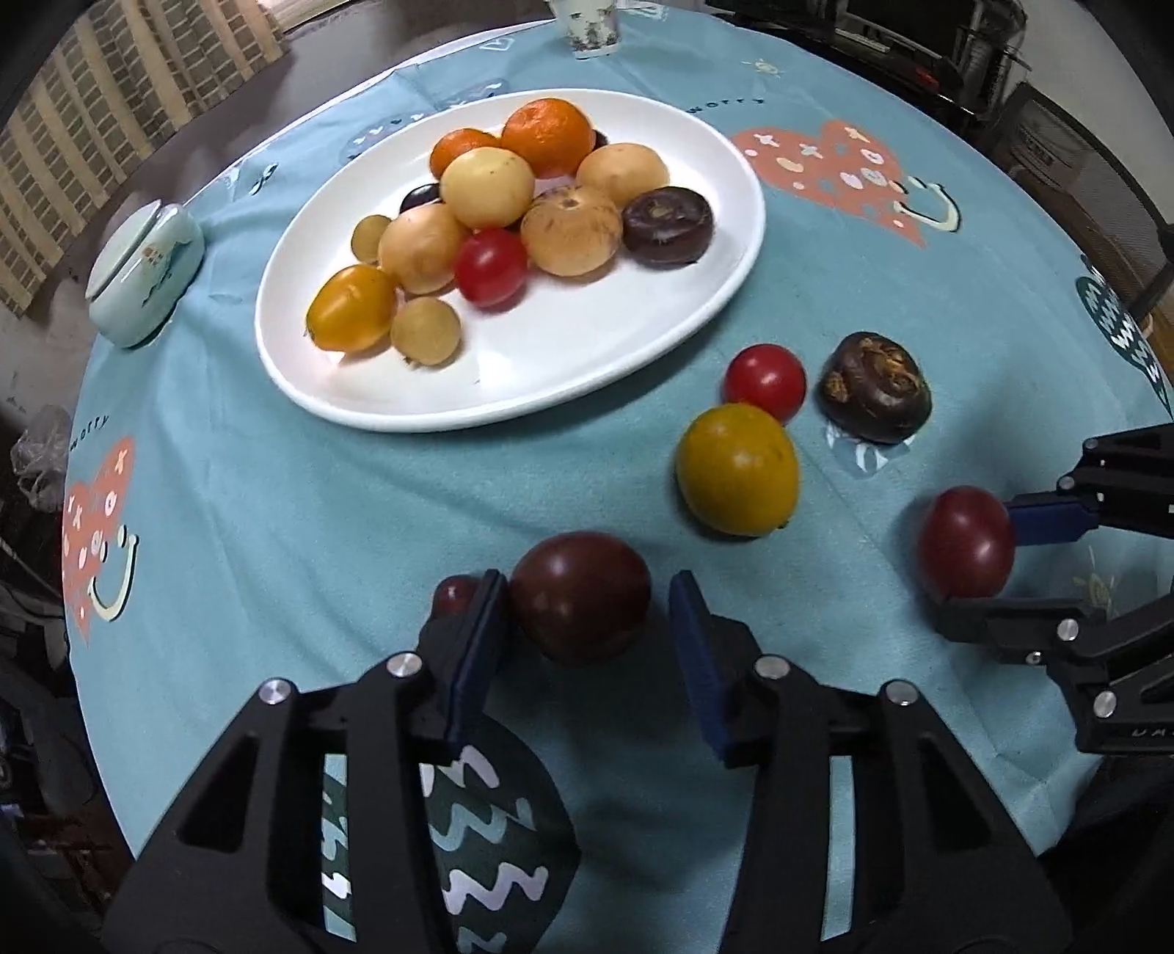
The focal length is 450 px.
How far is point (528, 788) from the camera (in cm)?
11.5
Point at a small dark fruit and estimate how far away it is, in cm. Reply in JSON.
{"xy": [455, 594], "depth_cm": 12.5}
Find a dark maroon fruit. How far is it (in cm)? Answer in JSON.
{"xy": [580, 598], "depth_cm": 10.7}
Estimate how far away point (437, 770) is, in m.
0.118
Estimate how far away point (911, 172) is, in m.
0.216
